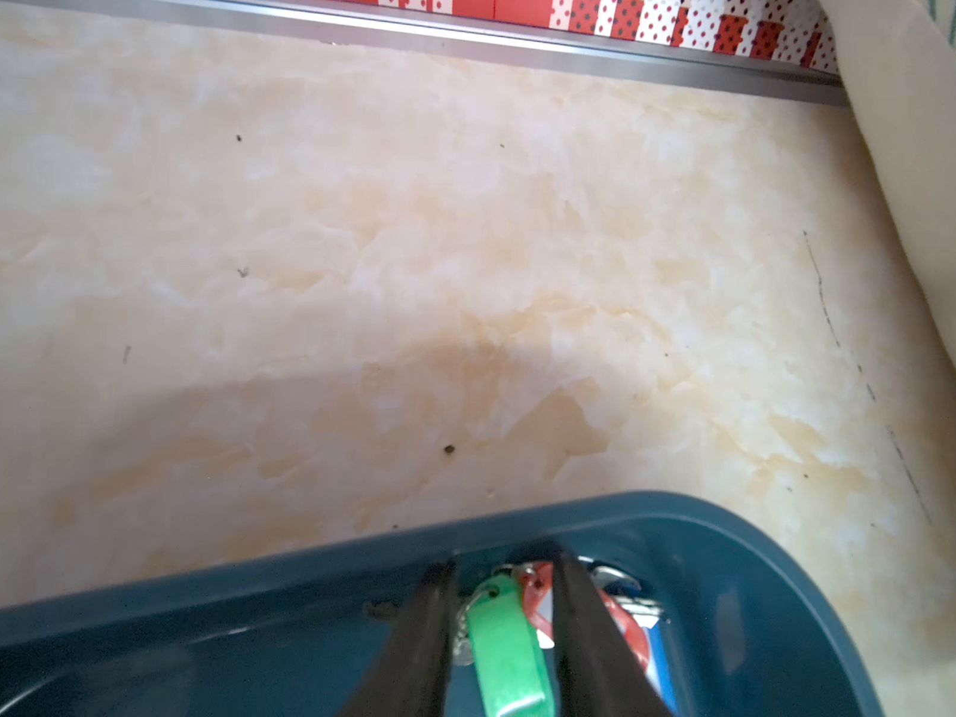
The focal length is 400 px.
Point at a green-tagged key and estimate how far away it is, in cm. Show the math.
Position in the image: (517, 658)
Edges: (474, 657), (537, 643)
Span in the image = √((537 - 474)² + (657 - 643)²) = 65 px
Real span ≈ 2.0 cm
Distance from the camera = focal length × real span / span in the image = 400 × 2.0 / 65 = 12.3 cm
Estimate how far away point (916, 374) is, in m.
0.207
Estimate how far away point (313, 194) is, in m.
0.183
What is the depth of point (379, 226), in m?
0.184
